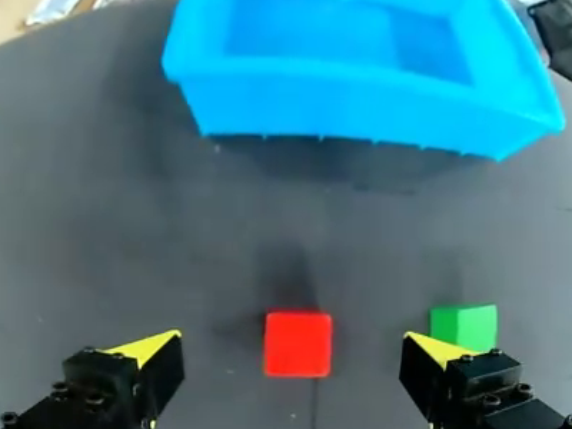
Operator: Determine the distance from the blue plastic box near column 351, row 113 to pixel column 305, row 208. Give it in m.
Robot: As the crow flies, the blue plastic box near column 351, row 113 to pixel column 305, row 208 is 0.059 m.
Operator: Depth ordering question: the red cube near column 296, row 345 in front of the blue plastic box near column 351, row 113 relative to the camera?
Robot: yes
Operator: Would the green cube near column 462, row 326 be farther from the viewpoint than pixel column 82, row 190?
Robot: no
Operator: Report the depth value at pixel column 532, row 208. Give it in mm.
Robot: Along the camera's viewing axis, pixel column 532, row 208 is 185 mm out.
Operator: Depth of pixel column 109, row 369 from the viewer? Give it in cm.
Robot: In camera coordinates, pixel column 109, row 369 has a depth of 6.3 cm.
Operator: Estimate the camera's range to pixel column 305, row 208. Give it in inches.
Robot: The depth of pixel column 305, row 208 is 6.8 in.
